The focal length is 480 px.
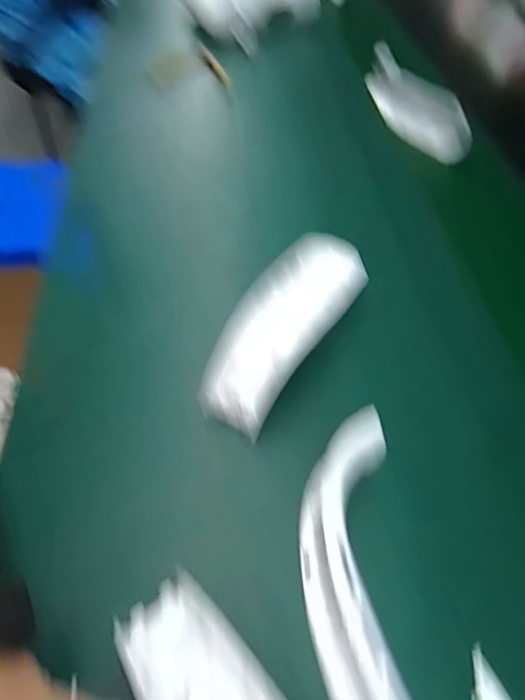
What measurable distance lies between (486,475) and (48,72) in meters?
1.363

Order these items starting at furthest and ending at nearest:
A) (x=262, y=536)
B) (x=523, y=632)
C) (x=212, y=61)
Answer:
(x=262, y=536) > (x=212, y=61) > (x=523, y=632)

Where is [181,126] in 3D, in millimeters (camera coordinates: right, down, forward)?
(-128, -352, 750)

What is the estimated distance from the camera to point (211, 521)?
29.91 inches

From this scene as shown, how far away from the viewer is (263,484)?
78.8cm

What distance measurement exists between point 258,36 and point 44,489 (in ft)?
2.546

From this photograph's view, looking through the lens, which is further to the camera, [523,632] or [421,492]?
[421,492]

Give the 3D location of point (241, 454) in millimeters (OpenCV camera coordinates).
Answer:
(-36, 173, 792)

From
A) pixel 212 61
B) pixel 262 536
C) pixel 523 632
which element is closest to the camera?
pixel 523 632

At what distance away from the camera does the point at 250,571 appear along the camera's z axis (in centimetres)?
72.7

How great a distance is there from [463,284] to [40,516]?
747 mm

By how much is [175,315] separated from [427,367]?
47.1 cm

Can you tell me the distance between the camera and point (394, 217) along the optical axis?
73.8cm

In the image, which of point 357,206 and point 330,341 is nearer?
point 357,206

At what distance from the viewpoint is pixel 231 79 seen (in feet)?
2.387

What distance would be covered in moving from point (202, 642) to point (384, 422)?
0.626 m

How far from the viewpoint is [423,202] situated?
0.727 metres

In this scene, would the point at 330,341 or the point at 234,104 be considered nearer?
the point at 234,104

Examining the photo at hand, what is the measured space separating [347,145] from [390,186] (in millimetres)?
88

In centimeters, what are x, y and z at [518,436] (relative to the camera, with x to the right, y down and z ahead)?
(40.3, 13.7, 74.8)

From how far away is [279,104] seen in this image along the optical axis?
718mm

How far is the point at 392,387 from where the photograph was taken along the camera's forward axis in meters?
0.817

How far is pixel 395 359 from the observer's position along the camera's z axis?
32.10 inches
